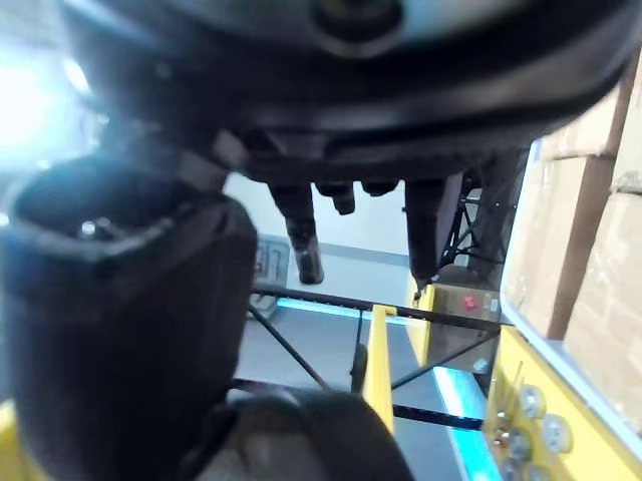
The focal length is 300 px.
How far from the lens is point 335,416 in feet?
0.244

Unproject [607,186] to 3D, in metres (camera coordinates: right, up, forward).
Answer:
(0.336, 0.072, 0.360)

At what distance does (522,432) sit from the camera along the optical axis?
0.958 metres

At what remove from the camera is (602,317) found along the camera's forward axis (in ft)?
1.113

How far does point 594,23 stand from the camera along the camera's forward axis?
0.041 meters

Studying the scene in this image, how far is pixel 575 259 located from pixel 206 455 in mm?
464

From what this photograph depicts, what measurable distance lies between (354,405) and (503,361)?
4.317 feet

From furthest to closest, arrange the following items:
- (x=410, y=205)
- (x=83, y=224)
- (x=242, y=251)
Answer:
(x=410, y=205), (x=242, y=251), (x=83, y=224)

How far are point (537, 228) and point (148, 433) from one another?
54.0cm

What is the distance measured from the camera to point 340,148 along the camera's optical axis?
0.203 feet

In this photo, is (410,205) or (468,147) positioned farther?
(410,205)

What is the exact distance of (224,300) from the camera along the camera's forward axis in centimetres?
6.7

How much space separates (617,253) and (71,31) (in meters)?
0.458

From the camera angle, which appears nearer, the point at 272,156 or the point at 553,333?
the point at 272,156

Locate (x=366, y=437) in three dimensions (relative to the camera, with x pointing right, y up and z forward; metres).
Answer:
(0.009, -0.046, 0.073)

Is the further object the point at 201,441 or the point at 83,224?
the point at 201,441

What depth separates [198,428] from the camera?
0.228 ft

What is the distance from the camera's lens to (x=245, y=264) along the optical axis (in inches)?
2.72

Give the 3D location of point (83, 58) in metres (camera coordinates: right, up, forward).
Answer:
(-0.038, 0.029, 0.046)

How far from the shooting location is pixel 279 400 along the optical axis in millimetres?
77

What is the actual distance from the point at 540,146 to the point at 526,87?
555mm

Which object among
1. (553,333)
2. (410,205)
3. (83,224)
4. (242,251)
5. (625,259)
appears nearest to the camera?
(83,224)

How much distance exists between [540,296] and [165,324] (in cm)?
50.8
